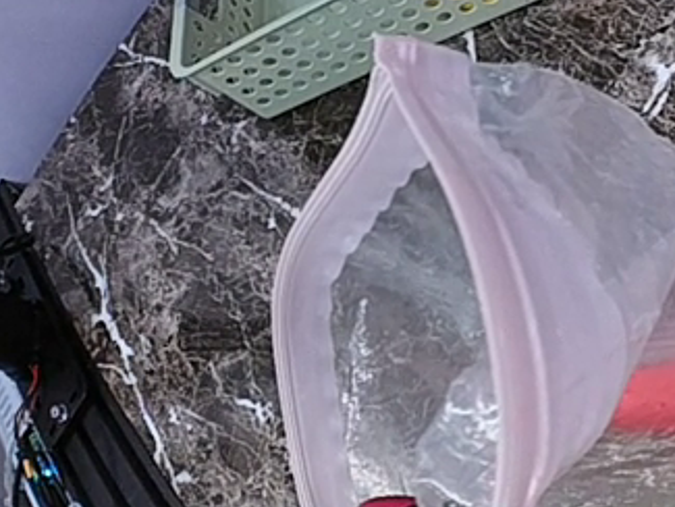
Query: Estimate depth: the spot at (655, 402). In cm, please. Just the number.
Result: 21.1
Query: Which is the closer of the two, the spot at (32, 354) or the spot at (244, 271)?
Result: spot at (244, 271)
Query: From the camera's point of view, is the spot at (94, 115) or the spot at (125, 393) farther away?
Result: spot at (94, 115)
